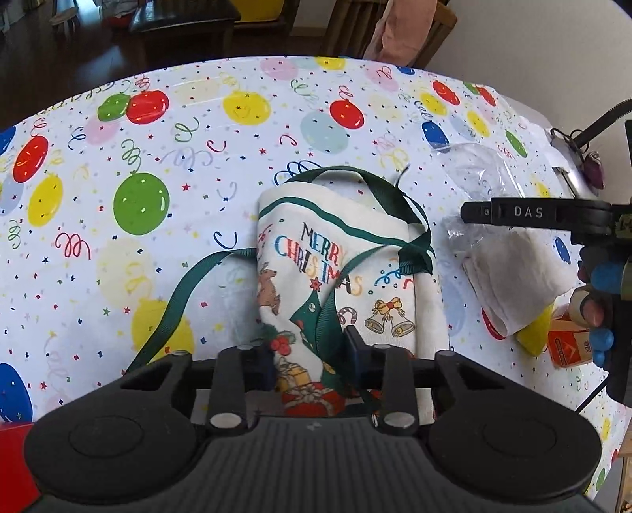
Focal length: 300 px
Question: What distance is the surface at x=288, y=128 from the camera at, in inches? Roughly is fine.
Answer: roughly 9 inches

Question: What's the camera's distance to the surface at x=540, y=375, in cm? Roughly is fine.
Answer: roughly 22 centimetres

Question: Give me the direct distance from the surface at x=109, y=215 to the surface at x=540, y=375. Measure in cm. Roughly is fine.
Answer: roughly 41 centimetres

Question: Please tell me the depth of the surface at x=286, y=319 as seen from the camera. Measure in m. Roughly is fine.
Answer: roughly 0.13 metres

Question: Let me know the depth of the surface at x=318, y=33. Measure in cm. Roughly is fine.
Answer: roughly 149 centimetres

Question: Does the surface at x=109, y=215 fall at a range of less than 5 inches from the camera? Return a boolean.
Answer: false

